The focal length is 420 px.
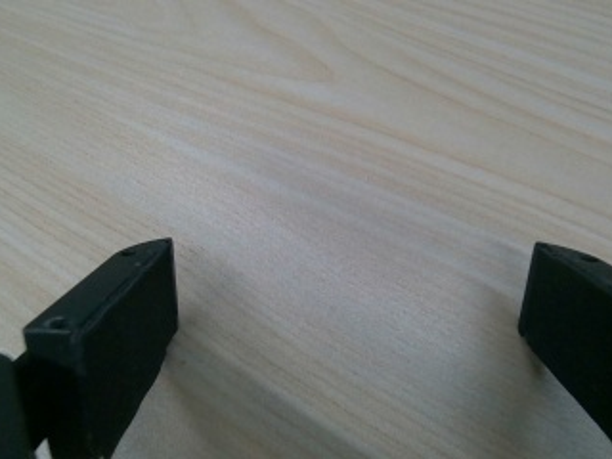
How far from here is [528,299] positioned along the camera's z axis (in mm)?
93

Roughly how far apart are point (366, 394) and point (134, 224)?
76 millimetres

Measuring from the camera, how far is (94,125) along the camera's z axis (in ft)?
0.436

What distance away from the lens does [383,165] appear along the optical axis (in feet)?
0.411

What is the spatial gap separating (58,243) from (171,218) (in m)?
0.031

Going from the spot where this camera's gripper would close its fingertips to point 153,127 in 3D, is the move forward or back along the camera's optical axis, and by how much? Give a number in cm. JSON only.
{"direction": "forward", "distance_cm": 2.0}

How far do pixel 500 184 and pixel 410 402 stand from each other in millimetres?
68

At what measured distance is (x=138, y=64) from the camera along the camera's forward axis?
0.146 metres

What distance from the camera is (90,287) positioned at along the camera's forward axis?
0.202ft

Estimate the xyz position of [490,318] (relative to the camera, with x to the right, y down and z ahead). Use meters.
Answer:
(0.046, 0.022, 0.103)

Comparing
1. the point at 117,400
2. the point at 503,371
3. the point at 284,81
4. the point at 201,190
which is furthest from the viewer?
the point at 284,81

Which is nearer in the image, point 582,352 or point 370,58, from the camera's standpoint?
point 582,352

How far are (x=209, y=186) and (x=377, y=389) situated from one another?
7.2cm

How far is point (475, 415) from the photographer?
0.093 metres

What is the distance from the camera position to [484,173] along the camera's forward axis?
12.4cm

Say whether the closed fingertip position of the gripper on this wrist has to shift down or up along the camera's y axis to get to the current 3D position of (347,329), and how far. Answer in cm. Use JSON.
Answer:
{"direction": "down", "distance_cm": 1.8}

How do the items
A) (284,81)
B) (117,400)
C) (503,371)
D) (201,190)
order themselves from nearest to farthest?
(117,400)
(503,371)
(201,190)
(284,81)

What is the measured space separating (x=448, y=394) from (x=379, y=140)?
0.075m

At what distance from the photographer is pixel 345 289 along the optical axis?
0.351 feet

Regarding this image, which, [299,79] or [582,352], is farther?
[299,79]

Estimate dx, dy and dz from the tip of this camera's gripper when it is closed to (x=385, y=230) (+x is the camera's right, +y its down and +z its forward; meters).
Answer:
(0.013, -0.006, 0.003)

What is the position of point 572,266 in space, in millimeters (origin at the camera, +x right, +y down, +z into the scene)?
(48, 7, 74)

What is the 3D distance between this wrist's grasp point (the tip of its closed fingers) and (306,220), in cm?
1.3

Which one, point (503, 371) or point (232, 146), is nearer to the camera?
point (503, 371)

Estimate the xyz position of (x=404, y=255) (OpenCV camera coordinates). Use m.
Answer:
(0.026, 0.007, 0.112)

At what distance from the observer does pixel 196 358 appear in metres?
0.099

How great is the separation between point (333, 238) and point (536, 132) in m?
0.076
